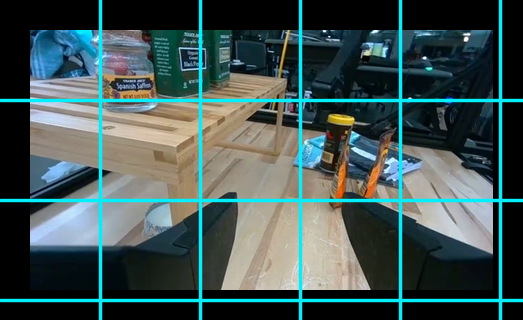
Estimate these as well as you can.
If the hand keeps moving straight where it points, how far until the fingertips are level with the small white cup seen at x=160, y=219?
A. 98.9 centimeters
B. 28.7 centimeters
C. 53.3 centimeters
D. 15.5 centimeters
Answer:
D.
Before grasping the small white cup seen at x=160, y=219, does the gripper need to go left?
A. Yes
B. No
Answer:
A.
